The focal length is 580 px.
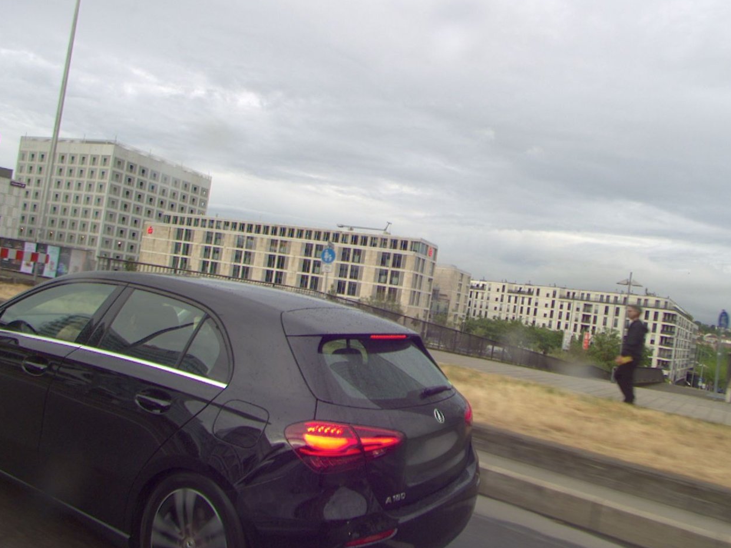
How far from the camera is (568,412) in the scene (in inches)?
265

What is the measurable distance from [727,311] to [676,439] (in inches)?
538

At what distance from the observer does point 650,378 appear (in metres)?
41.0

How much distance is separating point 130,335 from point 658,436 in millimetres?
5492

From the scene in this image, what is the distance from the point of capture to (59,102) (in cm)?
1767

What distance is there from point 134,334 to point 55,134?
17.1 metres

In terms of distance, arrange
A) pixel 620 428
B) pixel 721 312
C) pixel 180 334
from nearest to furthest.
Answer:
1. pixel 180 334
2. pixel 620 428
3. pixel 721 312

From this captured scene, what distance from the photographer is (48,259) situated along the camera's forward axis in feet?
54.2

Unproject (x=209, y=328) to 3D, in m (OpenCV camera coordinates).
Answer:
(-0.78, 0.26, 2.92)

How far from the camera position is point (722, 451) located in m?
5.90

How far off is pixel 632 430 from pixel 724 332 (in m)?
13.8

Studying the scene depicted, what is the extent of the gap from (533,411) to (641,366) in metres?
3.45

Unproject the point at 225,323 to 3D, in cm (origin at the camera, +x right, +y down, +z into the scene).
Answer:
(-69, 24, 289)

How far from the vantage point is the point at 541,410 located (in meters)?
6.65

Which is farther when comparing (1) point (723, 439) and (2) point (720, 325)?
(2) point (720, 325)

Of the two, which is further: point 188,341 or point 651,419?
point 651,419

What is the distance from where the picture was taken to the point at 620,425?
655 centimetres

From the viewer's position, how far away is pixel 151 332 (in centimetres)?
295

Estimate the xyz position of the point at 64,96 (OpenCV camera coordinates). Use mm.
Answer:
(-8993, -5077, 17876)

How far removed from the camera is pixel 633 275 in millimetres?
34142

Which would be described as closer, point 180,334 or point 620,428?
point 180,334

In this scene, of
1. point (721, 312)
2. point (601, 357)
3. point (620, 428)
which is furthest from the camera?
point (601, 357)

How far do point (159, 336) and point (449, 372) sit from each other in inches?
59.1
